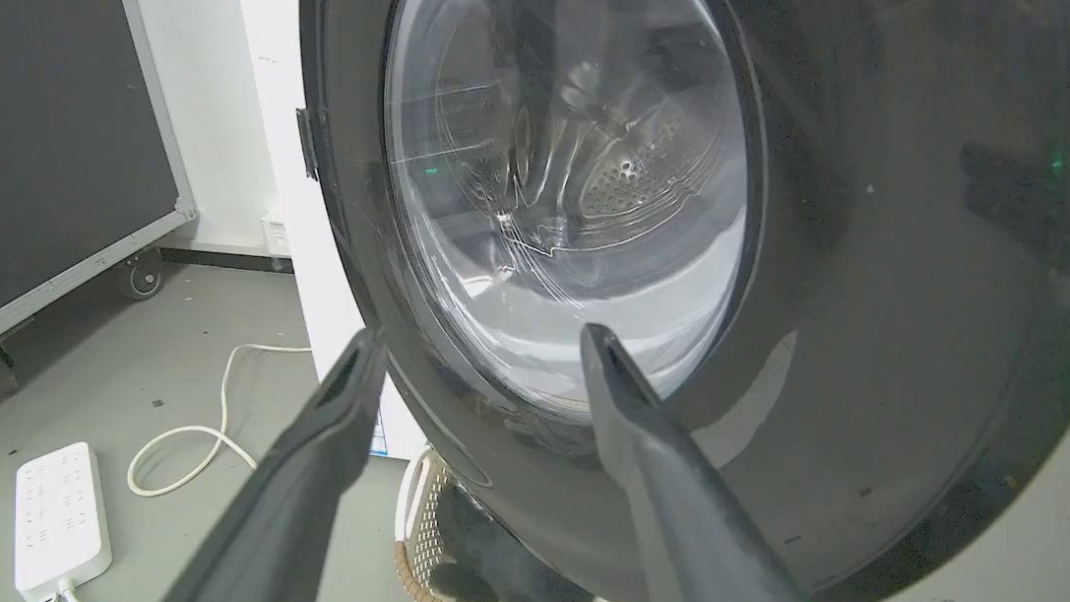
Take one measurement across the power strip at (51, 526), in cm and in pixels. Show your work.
Real span ≈ 11.2 cm
Opposite edges: (14, 533), (105, 517)
Span in the image = √((105 - 14)² + (533 - 517)²) = 92 px
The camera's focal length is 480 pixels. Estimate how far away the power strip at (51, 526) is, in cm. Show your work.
Distance = focal length · real span / span in the image = 480 · 11.2 / 92 = 58.4 cm
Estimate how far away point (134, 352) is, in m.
0.945
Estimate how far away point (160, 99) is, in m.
1.024
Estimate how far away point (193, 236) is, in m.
1.215
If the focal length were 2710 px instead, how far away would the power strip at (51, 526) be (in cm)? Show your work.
Distance = focal length · real span / span in the image = 2710 · 11.2 / 92 = 329.9 cm
